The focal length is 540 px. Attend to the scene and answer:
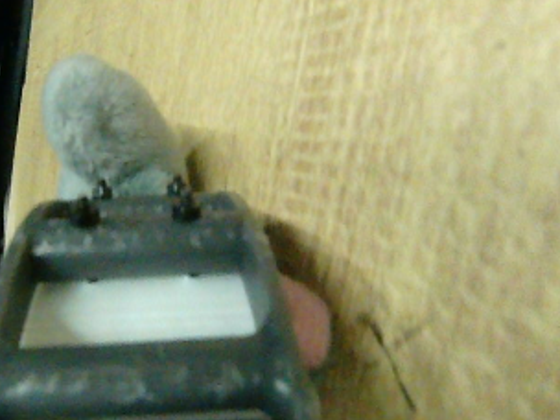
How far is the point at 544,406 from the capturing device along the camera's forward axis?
0.059 m

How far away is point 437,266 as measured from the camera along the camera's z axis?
70 millimetres

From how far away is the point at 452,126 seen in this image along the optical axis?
71mm

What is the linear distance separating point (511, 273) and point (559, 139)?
0.014 m

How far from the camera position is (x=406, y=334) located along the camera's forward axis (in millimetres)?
73

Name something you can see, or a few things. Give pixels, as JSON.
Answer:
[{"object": "grey toy", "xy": [111, 135]}]

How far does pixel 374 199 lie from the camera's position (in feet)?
0.261

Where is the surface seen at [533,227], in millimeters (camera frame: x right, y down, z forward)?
(25, 2, 62)

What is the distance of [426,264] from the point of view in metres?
0.072

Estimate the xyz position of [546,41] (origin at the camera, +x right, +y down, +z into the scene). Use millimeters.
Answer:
(27, -17, 63)

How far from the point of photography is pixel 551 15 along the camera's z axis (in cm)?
6.2

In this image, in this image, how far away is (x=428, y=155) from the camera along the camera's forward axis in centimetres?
7.3
